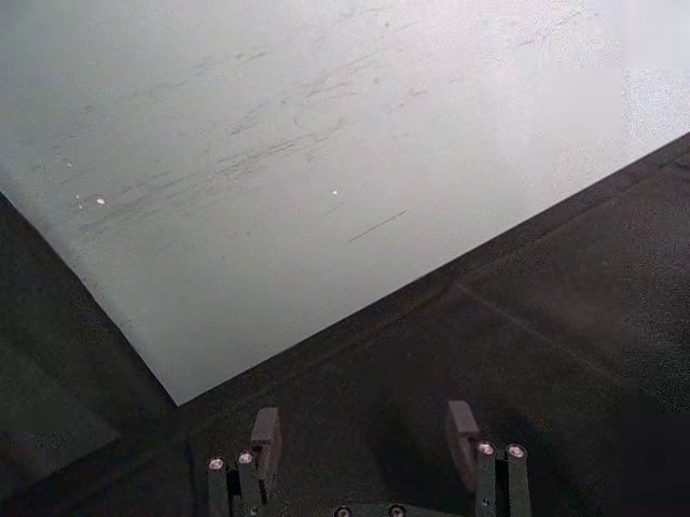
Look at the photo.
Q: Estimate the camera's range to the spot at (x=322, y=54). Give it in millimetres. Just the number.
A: 645
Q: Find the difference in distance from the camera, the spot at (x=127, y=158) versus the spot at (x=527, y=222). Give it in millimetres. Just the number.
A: 130
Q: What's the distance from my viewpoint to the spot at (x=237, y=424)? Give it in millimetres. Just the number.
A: 365
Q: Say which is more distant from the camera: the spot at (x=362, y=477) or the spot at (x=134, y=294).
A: spot at (x=134, y=294)
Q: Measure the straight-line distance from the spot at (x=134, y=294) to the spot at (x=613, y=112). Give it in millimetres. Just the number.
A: 975
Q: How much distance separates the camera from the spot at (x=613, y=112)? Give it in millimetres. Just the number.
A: 869
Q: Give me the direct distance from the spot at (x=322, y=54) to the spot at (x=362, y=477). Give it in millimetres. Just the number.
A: 583
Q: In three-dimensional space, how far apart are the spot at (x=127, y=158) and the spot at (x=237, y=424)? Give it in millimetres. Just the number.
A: 428
